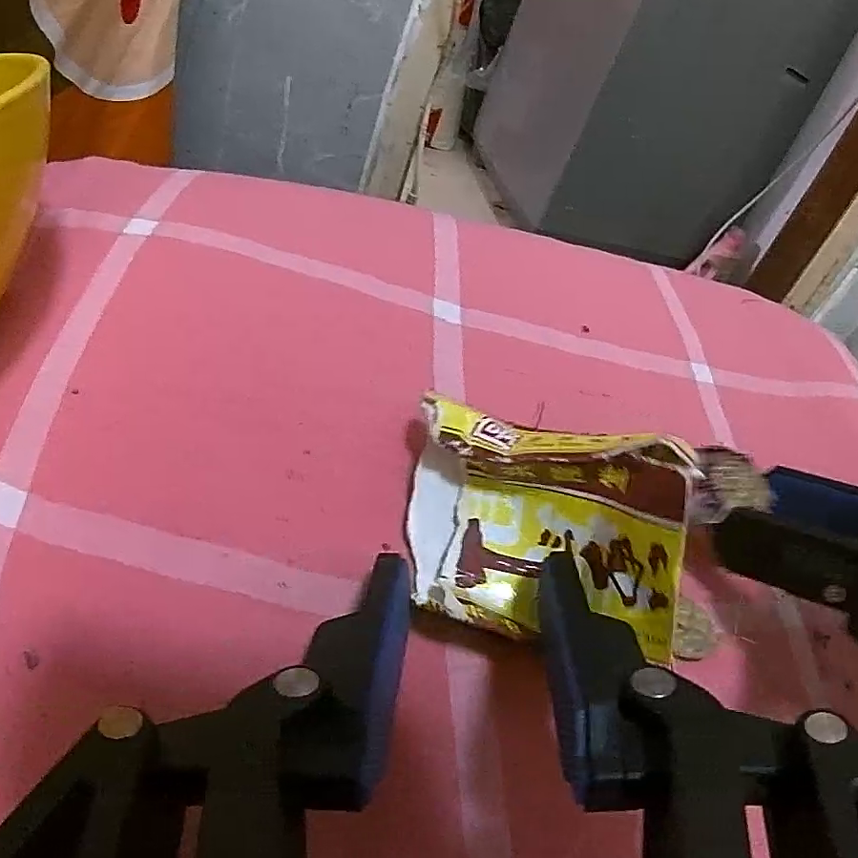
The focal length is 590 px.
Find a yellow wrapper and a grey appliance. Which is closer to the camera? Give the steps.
Yellow wrapper: at (504, 495), depth ≈ 13.2 cm
Grey appliance: at (680, 34), depth ≈ 79.3 cm
Compare the depths: 13.2 < 79.3
Closer to the camera: yellow wrapper
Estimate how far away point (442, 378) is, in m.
0.171
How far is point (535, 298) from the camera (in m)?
0.214
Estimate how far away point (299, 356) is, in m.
0.154
